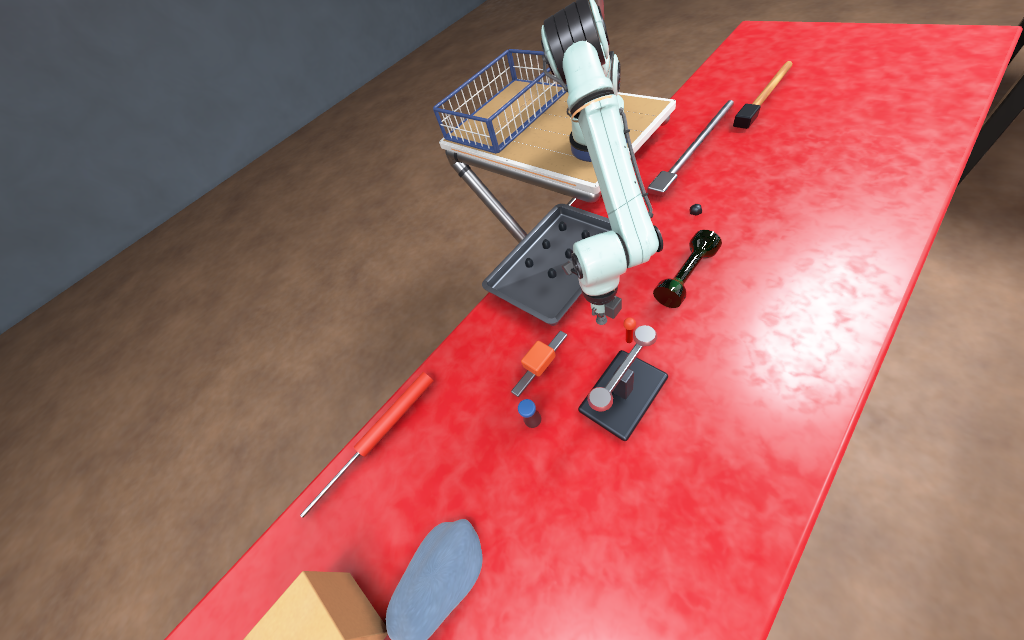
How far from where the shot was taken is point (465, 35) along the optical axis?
475.7cm

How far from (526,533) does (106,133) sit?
4.769m

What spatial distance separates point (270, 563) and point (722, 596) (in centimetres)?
87.3

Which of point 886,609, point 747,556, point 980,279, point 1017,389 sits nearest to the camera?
point 747,556

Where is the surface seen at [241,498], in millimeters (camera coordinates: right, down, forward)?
(-1333, 880, 1857)

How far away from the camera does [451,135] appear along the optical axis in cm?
139.8

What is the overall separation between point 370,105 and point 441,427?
14.711ft

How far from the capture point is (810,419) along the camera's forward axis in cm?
71.4

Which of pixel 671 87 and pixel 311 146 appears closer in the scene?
pixel 671 87

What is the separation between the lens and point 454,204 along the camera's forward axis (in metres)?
2.809

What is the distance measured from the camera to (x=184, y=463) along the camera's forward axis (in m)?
2.055

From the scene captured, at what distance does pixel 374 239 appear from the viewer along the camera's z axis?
2796 millimetres

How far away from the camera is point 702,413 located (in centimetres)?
76.5

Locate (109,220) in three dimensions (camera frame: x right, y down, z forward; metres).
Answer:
(-3.715, -0.918, 3.478)

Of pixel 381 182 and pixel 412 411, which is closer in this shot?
pixel 412 411

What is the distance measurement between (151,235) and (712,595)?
16.628 ft

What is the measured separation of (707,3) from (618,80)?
403.2cm

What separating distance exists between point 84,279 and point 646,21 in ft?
19.443

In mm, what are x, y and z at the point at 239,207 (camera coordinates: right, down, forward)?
(-2584, -1067, 3573)

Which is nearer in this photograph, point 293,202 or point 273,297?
point 273,297

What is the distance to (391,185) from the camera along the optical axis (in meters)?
3.164

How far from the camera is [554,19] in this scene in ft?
2.044

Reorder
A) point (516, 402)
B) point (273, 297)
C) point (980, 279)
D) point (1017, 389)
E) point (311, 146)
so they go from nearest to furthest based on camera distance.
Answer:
point (516, 402)
point (1017, 389)
point (980, 279)
point (273, 297)
point (311, 146)
